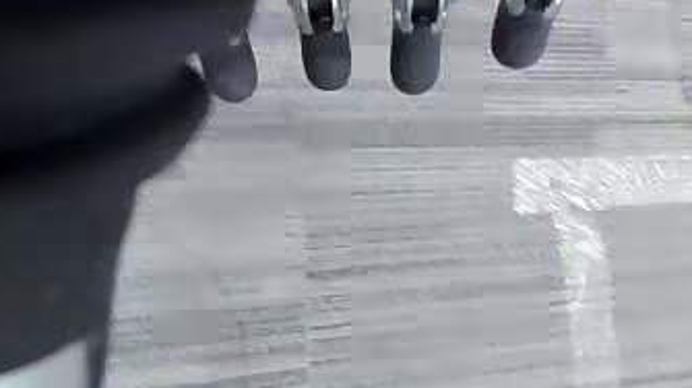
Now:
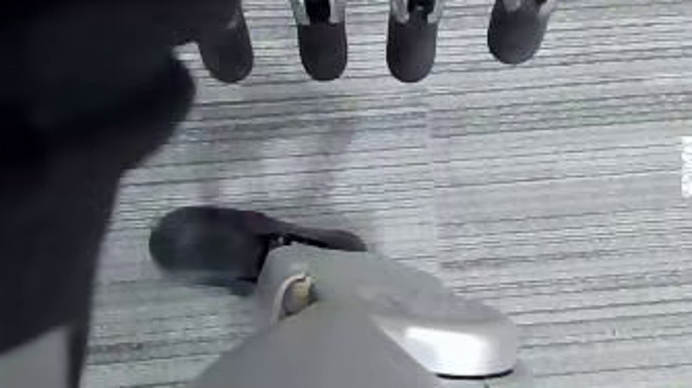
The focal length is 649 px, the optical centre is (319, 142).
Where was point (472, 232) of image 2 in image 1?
[336, 242]
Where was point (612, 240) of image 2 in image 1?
[459, 251]
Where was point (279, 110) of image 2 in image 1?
hidden
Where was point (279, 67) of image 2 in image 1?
hidden
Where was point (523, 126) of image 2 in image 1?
[383, 143]
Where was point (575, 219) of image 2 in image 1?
[428, 231]
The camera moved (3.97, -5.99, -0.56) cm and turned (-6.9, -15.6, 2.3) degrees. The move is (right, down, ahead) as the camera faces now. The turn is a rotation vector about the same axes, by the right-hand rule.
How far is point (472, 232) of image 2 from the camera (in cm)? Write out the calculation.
Same point in image 1: (336, 242)
Lens distortion: small
With the camera's turn undone = (336, 242) rotated by (6.9, 15.6, -2.3) degrees = (520, 161)
Shift in y = 161 − 232 = -71 px
Pixels from centre = 161 − 142 = 19 px
Depth = (focal length × move down − pixels from centre × move ahead) ÷ shift = (649 × (-5.99) − 19 × (-0.56)) ÷ (-71) = (-3887.51 − (-10.64)) ÷ (-71) = -3876.87 ÷ (-71) = 54.6 cm
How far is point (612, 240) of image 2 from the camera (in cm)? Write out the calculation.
Same point in image 1: (459, 251)
Lens distortion: small
With the camera's turn undone = (459, 251) rotated by (6.9, 15.6, -2.3) degrees = (661, 169)
Shift in y = 169 − 240 = -71 px
Pixels from centre = 169 − 142 = 27 px
Depth = (focal length × move down − pixels from centre × move ahead) ÷ shift = (649 × (-5.99) − 27 × (-0.56)) ÷ (-71) = (-3887.51 − (-15.12)) ÷ (-71) = -3872.39 ÷ (-71) = 54.5 cm
